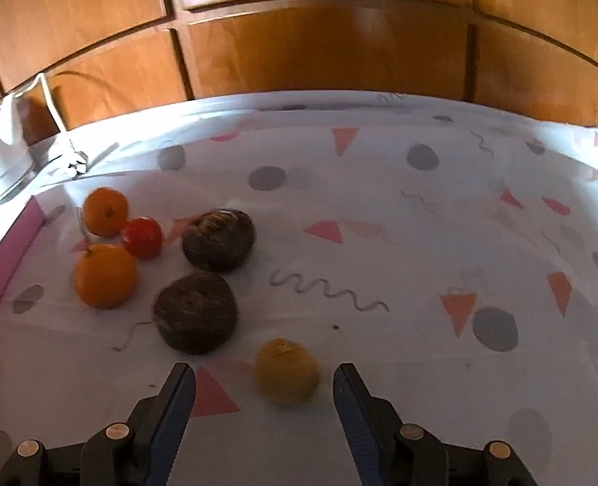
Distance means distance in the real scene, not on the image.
Determine the distance from the spot at pixel (150,329) to the spot at pixel (38,330).
=> Around 8.7 cm
The spot at pixel (188,88) is how far from the camera?
=> Around 40.2 cm
In this picture, how far from the camera is the spot at pixel (406,290)?
=> Around 16.7 cm
Which sits further from the lens, the spot at pixel (154,271) or the spot at pixel (141,44)?
=> The spot at pixel (141,44)
